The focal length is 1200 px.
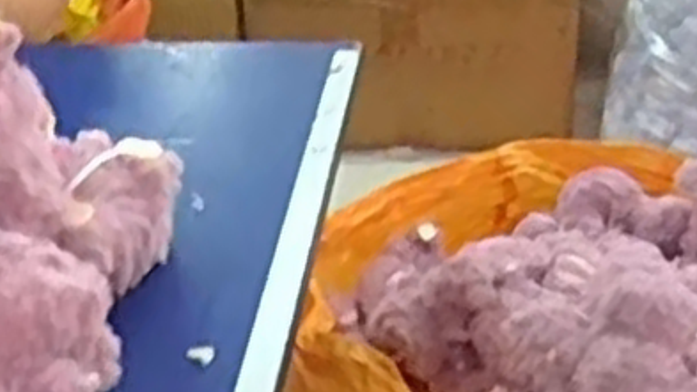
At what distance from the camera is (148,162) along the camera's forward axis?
26.60 inches

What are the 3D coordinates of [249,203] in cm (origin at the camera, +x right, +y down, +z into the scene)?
(-6.5, 0.4, 79.3)

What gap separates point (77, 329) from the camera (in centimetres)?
56.3

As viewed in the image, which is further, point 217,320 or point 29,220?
point 217,320

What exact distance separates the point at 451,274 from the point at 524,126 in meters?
0.55

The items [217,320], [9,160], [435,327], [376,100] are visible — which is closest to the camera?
[9,160]

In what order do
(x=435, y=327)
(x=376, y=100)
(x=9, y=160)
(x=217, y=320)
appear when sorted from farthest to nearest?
(x=376, y=100) > (x=435, y=327) > (x=217, y=320) > (x=9, y=160)

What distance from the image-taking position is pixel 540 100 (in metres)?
1.73

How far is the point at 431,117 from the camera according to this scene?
170.8 centimetres

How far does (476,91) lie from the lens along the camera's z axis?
170.2cm

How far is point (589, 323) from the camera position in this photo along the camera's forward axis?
114.2 centimetres

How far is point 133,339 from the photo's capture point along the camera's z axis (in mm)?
652

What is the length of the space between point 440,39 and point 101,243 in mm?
1069

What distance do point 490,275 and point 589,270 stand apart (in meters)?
0.10

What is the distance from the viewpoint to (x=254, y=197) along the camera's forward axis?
0.80m

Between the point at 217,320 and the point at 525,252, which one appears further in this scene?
the point at 525,252

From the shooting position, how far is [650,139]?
1557mm

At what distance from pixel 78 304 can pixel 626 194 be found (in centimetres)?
91.6

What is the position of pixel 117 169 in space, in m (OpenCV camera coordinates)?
(-0.128, -0.015, 0.674)

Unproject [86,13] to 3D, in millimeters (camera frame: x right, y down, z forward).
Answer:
(-263, -184, 1207)

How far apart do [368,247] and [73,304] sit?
0.86 metres

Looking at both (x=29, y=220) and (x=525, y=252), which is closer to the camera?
(x=29, y=220)

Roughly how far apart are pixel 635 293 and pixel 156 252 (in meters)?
0.57
